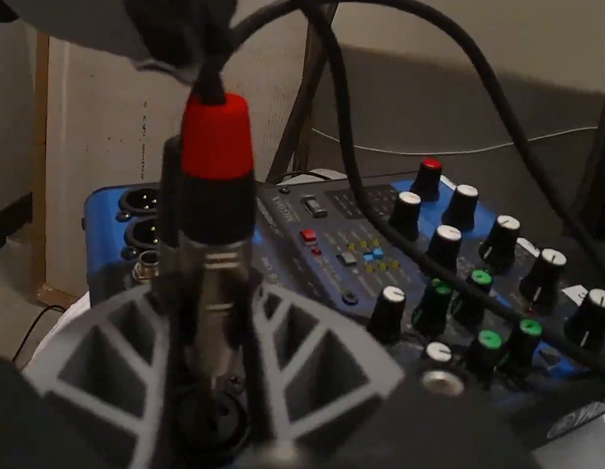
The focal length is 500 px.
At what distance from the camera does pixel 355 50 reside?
848 millimetres

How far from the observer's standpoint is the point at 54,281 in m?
1.179

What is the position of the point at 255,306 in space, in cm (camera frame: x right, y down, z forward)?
(-0.9, 1.5, 10.4)

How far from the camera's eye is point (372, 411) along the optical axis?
8.2cm

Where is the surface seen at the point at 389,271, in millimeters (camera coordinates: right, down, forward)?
(35, 15, 207)

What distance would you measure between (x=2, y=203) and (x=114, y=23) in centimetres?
147.6

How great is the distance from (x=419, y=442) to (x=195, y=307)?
0.177ft

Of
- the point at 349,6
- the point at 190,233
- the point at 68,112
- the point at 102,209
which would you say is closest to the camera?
the point at 190,233

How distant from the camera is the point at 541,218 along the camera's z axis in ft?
3.794

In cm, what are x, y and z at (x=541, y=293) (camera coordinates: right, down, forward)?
(9.1, 2.3, 20.0)

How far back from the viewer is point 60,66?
3.323 feet

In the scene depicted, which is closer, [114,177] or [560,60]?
[560,60]

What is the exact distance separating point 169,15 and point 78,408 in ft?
0.236

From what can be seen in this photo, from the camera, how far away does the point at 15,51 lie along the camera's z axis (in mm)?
1197

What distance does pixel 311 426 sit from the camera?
0.256 feet

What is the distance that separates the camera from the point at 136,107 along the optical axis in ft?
3.316

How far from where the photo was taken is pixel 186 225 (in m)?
0.102

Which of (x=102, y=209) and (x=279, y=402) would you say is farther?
(x=102, y=209)

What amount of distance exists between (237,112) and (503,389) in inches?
4.91

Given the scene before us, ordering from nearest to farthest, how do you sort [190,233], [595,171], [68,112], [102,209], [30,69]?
[190,233] < [102,209] < [595,171] < [68,112] < [30,69]

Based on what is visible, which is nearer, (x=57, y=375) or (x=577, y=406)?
(x=57, y=375)

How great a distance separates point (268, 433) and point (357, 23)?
842 millimetres

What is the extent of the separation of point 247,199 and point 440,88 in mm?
1062
